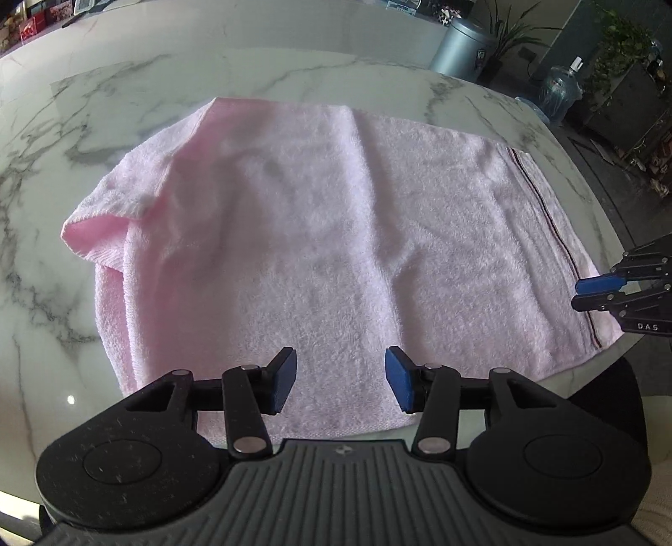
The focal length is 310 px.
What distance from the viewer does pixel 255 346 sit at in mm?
203

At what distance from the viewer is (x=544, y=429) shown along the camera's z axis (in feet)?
0.185

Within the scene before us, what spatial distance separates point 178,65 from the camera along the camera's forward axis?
33.0 centimetres

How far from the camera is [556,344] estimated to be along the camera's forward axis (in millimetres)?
271

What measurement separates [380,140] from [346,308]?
0.211 meters

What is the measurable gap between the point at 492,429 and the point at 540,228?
378 mm

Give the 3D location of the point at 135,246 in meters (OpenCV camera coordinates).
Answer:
(-0.141, -0.023, 0.180)

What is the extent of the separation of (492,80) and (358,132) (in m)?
1.981

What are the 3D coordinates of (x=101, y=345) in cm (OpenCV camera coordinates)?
(-17.0, 4.7, 17.0)

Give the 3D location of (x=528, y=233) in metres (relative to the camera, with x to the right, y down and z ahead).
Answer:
(0.229, -0.057, 0.334)

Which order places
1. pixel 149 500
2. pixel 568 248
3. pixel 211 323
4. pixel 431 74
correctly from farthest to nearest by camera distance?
pixel 431 74 → pixel 568 248 → pixel 211 323 → pixel 149 500

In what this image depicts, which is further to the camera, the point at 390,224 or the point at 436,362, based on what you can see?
the point at 390,224

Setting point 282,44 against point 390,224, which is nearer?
point 390,224

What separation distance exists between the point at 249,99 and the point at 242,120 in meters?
0.047

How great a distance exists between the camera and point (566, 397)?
9.71 inches

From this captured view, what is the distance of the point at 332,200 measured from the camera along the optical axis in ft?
0.892

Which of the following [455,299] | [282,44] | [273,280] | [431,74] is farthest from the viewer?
[282,44]

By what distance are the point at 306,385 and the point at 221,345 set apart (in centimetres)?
6.3

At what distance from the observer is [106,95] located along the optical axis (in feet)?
0.904

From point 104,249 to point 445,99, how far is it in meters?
0.512

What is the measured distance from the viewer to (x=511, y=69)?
1628 mm

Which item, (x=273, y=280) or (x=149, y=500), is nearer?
(x=149, y=500)

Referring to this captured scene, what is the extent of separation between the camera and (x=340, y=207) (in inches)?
10.60
